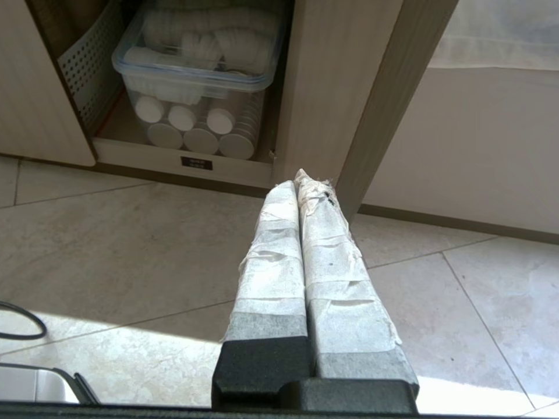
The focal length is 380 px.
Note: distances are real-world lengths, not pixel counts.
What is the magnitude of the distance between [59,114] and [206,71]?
0.319 metres

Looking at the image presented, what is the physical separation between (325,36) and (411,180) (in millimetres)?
373

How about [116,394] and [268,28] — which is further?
[268,28]

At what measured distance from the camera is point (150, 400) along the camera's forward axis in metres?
0.628

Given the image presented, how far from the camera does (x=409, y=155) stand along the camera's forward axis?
73.7 centimetres

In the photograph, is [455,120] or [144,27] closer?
[455,120]

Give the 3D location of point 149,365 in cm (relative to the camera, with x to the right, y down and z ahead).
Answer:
(-23.6, 28.3, 66.4)

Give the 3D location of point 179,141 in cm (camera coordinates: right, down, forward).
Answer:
(-22.8, -15.4, 84.1)

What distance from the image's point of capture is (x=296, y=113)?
67.6 centimetres

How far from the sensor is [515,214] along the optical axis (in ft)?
2.771

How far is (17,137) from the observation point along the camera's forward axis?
0.798 metres

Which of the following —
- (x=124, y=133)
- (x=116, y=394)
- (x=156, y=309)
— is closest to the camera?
(x=116, y=394)

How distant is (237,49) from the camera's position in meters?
0.771

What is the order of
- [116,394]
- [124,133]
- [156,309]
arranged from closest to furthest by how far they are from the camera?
[116,394], [156,309], [124,133]

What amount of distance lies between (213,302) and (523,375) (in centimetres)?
61.8

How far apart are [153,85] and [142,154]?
183mm

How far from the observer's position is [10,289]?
28.13 inches

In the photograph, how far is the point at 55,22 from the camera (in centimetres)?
68.3

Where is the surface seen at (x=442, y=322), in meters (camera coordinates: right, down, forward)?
(0.334, 0.234, 0.777)

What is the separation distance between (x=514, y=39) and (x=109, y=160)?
2.654 ft

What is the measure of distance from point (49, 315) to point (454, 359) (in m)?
0.789

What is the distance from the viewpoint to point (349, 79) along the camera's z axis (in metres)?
0.601

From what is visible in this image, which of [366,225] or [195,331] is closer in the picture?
[195,331]
